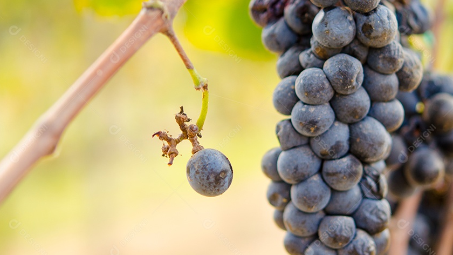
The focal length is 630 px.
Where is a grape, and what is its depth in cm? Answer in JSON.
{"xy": [209, 172], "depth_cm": 17.3}
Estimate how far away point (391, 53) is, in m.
0.194
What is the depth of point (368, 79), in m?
0.198
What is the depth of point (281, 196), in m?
0.202
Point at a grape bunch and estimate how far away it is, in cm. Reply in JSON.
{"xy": [432, 134], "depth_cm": 24.8}
